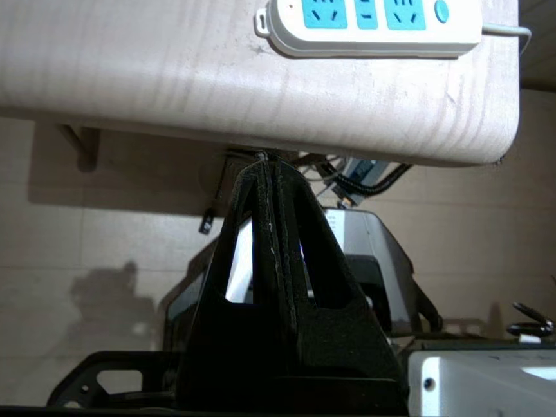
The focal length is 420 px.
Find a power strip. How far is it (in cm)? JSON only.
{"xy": [331, 15], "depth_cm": 30.1}
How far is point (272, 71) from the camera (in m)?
0.32
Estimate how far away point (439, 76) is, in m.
0.35
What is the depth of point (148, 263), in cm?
110.0
